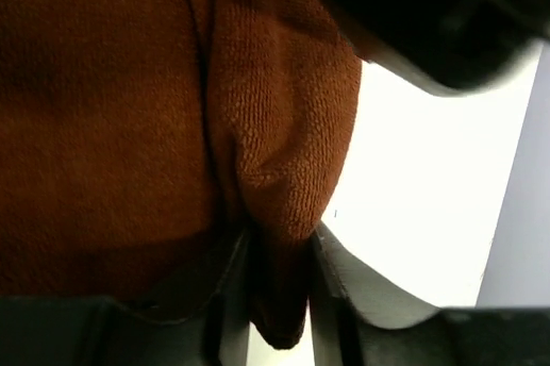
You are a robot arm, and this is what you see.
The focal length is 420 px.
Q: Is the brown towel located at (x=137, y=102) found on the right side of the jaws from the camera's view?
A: No
